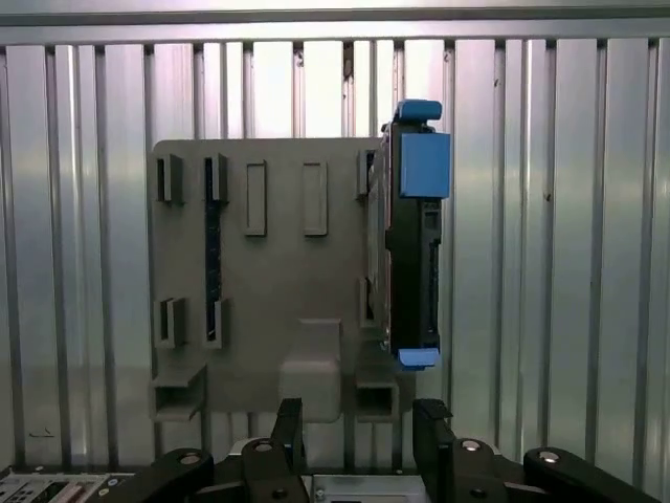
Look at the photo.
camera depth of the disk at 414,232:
178 mm
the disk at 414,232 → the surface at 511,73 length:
228 mm
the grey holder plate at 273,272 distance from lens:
329 mm
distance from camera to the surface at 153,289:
340 mm
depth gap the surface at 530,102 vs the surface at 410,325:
150 mm
